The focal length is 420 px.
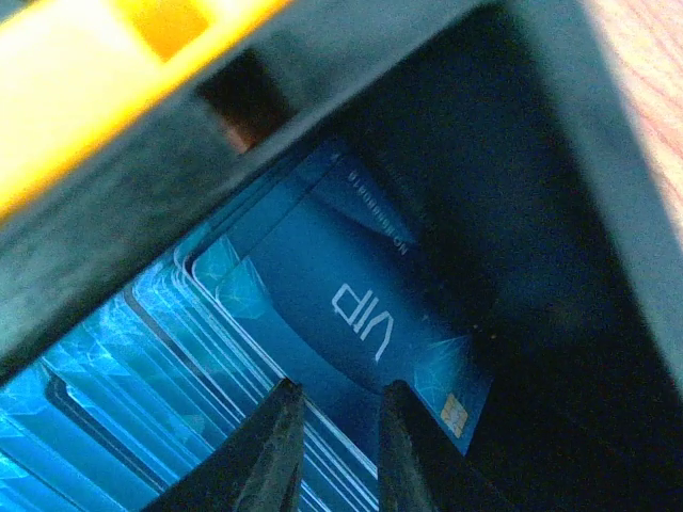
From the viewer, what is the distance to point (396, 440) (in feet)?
0.254

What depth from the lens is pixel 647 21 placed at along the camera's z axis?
13.6cm

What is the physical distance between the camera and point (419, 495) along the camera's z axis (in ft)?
0.186

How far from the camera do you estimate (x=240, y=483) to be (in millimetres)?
54

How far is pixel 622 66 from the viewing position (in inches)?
5.38

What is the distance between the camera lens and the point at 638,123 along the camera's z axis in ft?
0.467

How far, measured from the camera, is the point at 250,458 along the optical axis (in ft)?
0.194
